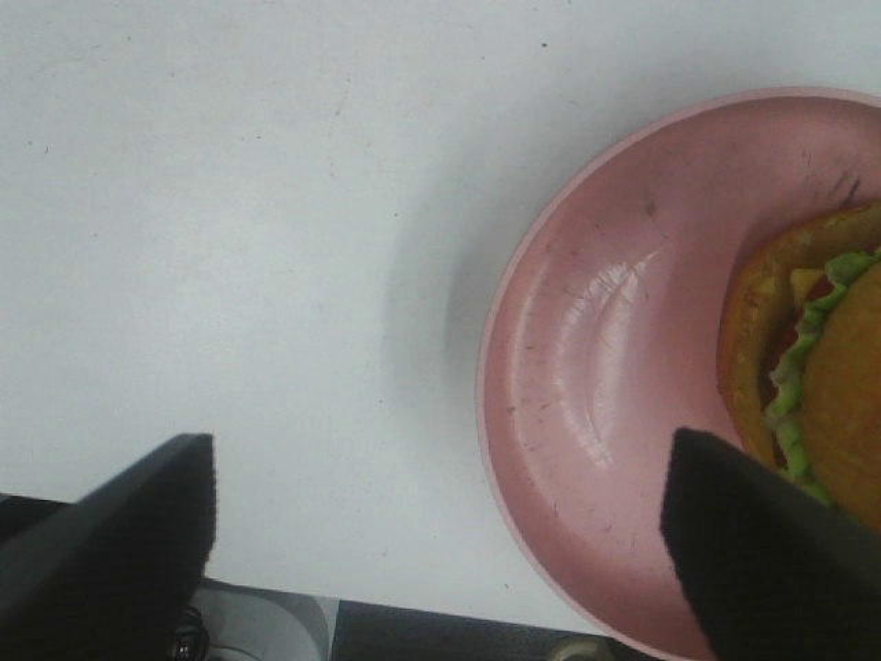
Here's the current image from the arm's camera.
[request] To slide the burger toward the centre of the photo, which side of it should I push, right or left?
Options: left | right
[reply] right
[request] After a horizontal flip of this photo, the gripper would be on which side of the burger: left or right?
Options: right | left
[reply] right
